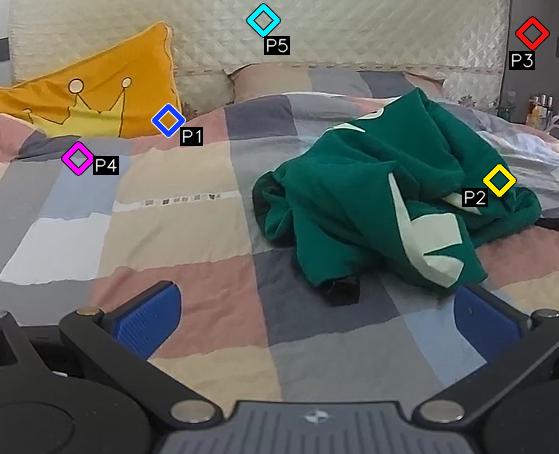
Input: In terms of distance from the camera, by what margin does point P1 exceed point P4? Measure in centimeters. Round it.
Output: The gap is 22 centimeters.
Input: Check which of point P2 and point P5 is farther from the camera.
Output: My answer is point P5.
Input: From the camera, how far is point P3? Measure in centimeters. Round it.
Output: It's 127 centimeters away.
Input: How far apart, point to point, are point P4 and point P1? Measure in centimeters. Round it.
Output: It comes to 31 centimeters.
